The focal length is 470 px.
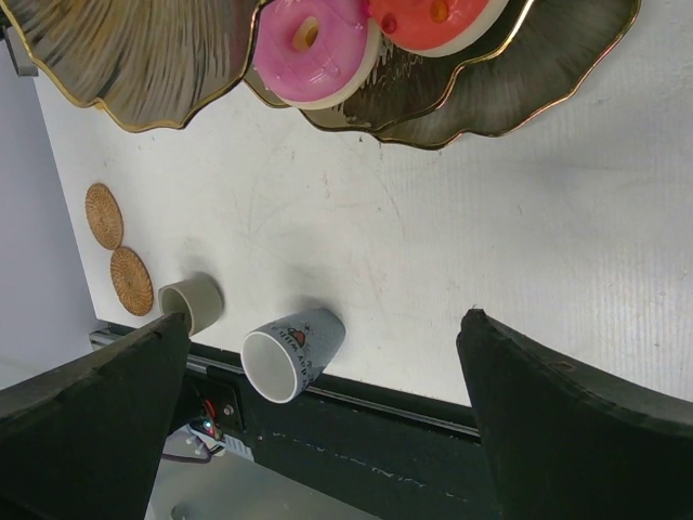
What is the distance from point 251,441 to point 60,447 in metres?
0.578

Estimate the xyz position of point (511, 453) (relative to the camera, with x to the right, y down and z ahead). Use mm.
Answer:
(38, 45, 109)

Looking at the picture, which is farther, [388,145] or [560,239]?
[388,145]

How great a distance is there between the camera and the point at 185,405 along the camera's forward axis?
63.4 cm

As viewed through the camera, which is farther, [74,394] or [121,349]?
[121,349]

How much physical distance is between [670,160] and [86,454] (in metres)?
0.321

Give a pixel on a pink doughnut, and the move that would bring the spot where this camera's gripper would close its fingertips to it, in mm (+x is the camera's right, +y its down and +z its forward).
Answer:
[313, 49], offset (-8, -119, 73)

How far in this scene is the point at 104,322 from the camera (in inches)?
32.55

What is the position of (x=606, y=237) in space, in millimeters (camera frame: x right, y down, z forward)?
(168, -14, 309)

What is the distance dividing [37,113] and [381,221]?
66.0 centimetres

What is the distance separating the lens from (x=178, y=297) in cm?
54.5

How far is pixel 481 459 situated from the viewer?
0.413 meters

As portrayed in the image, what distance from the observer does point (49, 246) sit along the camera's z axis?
0.766 m

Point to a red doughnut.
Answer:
[431,16]

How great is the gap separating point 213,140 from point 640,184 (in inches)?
15.49

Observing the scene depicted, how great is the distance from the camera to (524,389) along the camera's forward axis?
101mm

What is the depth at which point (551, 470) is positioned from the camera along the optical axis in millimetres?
90

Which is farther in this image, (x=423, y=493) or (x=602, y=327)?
(x=423, y=493)

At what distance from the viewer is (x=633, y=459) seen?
0.218 feet
